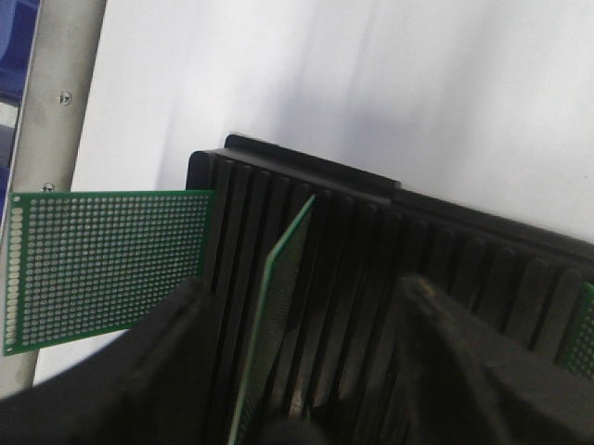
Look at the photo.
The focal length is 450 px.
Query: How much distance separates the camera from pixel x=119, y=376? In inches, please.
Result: 2.8 in, roughly.
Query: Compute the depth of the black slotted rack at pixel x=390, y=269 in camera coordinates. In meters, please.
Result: About 0.165 m.
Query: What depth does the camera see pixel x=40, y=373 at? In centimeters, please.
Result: It's 30.2 cm away.
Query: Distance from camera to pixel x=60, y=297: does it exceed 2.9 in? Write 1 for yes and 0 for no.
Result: 1
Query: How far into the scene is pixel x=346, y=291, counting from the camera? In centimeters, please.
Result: Roughly 17.3 cm from the viewpoint.
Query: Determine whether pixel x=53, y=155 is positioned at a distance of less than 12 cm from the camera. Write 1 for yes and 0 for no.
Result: 0
